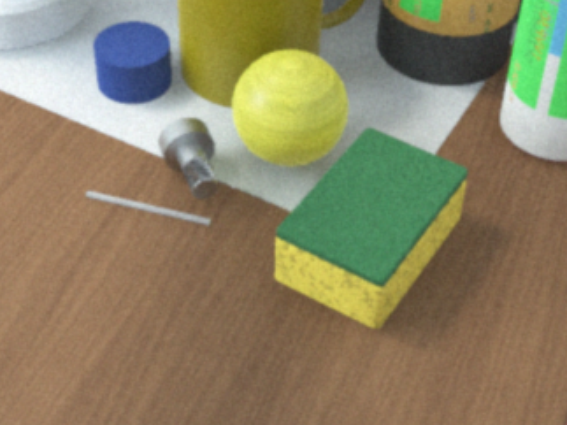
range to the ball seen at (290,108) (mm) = 622
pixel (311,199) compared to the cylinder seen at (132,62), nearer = pixel (311,199)
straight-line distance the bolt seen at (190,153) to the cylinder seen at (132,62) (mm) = 83
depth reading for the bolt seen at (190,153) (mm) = 642
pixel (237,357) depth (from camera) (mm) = 573
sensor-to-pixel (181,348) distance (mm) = 576
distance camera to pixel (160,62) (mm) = 694
